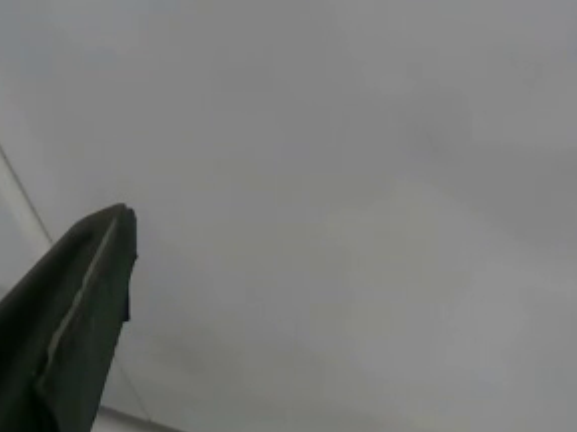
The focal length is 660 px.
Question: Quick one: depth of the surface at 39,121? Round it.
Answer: 38 centimeters.

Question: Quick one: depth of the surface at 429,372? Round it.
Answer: 41 centimeters.

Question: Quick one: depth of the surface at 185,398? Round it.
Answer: 62 centimeters.

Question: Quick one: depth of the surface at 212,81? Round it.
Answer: 30 centimeters.

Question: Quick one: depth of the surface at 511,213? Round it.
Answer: 28 centimeters.

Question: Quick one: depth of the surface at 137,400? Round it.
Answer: 68 centimeters.

